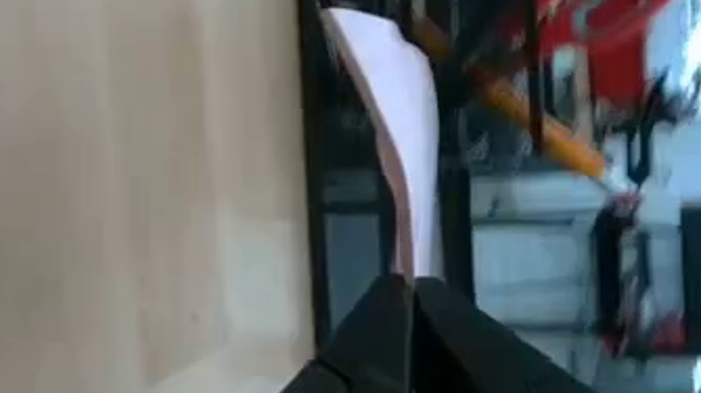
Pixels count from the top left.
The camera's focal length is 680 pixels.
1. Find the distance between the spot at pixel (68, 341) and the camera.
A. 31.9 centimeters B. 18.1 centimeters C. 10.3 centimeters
B
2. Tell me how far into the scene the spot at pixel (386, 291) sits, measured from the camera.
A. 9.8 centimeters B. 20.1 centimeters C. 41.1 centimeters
A
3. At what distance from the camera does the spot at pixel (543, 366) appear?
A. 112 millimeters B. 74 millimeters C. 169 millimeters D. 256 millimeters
B
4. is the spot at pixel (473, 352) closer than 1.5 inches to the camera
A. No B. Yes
A
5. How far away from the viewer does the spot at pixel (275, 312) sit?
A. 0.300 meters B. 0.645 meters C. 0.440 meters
A
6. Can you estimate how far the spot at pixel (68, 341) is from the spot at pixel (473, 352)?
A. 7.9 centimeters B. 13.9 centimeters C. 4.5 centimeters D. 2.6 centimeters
B
